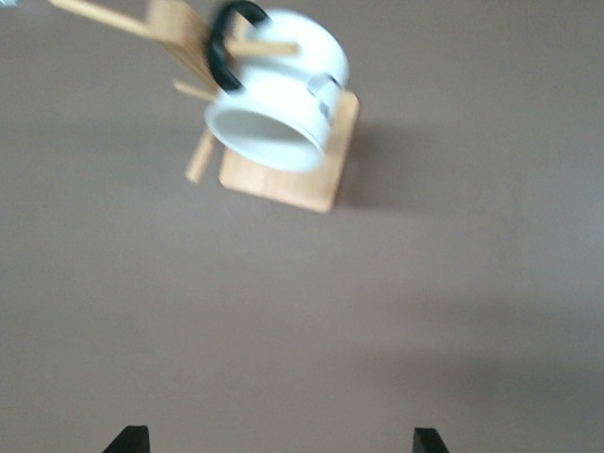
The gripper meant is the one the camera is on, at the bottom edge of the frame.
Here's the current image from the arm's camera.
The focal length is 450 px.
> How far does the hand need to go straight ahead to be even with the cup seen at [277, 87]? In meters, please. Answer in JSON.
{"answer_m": 0.165}
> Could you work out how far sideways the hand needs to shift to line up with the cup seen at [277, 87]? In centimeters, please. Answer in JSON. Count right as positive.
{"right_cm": -1.2}
